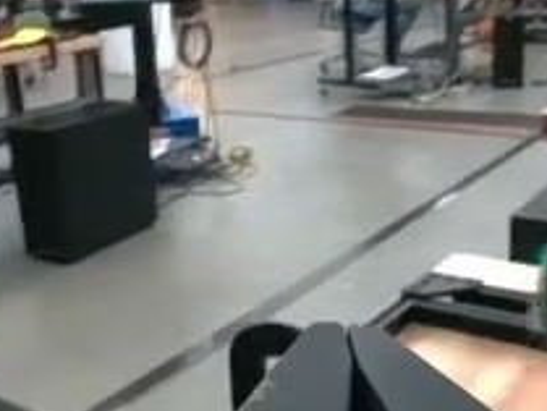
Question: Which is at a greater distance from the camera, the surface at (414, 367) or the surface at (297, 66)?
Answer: The surface at (297, 66)

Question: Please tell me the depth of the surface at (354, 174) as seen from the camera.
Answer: 14.7 feet

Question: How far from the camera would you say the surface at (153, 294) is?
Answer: 10.4 feet

